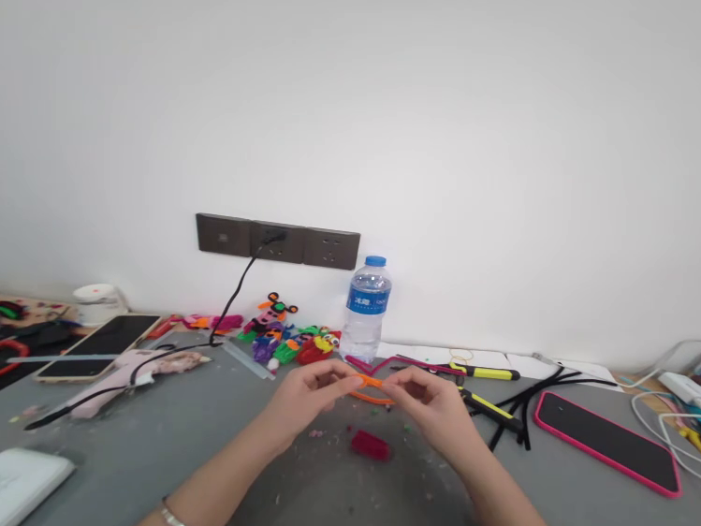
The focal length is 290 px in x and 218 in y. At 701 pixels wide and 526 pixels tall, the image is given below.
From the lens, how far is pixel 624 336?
1.966ft

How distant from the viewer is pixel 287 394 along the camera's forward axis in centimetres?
32.4

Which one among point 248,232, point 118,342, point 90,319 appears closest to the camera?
point 248,232

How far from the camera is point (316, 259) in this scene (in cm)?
47.3

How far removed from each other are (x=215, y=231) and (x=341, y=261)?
20.7 cm

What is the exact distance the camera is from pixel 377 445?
0.35 meters

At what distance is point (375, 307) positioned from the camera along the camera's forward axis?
0.45m

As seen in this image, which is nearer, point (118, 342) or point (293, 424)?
point (293, 424)

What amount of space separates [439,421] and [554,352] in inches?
15.06

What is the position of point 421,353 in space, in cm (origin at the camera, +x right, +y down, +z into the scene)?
(12.8, 21.1, 52.6)

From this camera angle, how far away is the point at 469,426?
0.978 ft

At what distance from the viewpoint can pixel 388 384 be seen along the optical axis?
335mm

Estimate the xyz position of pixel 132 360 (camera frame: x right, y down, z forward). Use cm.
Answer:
(-29.9, 17.6, 45.3)

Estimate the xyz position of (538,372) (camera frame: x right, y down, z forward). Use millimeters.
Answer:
(317, 242, 485)

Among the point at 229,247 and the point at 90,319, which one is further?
the point at 90,319

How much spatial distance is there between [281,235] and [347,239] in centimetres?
10.3

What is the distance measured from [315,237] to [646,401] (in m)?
0.63

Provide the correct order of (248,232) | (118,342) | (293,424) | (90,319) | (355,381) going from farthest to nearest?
1. (118,342)
2. (90,319)
3. (248,232)
4. (355,381)
5. (293,424)

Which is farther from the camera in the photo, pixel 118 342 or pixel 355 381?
pixel 118 342

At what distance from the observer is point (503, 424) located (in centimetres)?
38.9

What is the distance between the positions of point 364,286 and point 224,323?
0.28 metres

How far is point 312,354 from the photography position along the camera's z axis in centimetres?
47.3

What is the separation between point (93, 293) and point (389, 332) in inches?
21.05
